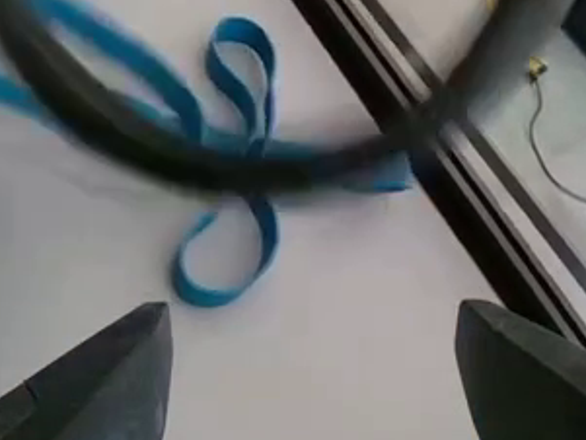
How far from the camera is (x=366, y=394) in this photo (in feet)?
0.892

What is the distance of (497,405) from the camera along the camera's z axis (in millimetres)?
96

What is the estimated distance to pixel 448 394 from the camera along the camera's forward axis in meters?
0.293

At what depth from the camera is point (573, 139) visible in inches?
85.10

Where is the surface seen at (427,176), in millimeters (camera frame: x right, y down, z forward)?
(72, -24, 347)

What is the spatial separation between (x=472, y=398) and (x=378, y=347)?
7.26 inches

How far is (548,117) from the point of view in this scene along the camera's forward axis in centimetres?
215.4

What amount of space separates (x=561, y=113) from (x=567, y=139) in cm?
11.4

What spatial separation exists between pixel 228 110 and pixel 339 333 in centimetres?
11.9

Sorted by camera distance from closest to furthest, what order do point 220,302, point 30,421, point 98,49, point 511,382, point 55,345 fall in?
point 30,421 → point 511,382 → point 55,345 → point 220,302 → point 98,49

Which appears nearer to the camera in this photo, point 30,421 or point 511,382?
point 30,421

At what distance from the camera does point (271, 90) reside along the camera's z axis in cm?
32.0

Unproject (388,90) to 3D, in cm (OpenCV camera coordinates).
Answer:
(5.1, -7.0, 35.0)

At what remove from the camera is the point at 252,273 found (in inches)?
10.74

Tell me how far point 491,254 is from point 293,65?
0.145 meters

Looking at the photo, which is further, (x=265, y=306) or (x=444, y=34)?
(x=444, y=34)

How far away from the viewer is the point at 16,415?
0.066 metres

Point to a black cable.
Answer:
[211, 162]
